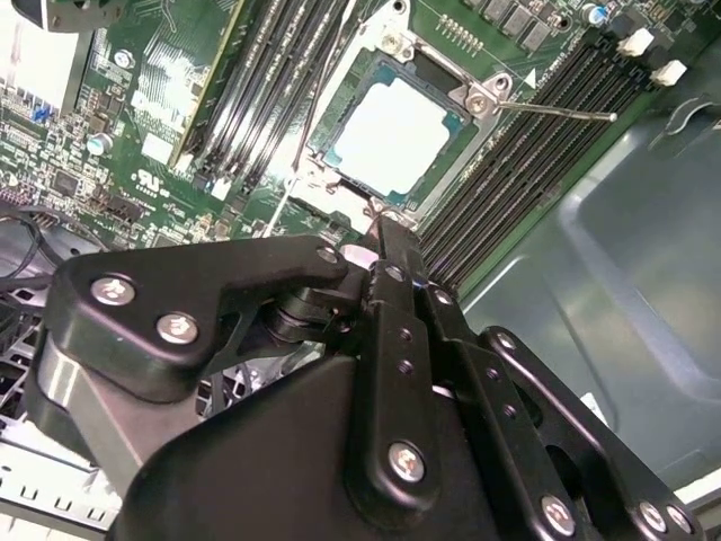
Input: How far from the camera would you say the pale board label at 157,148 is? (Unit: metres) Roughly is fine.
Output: 0.22 metres
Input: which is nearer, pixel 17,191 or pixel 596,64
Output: Pixel 596,64
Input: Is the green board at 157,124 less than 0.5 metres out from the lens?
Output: Yes
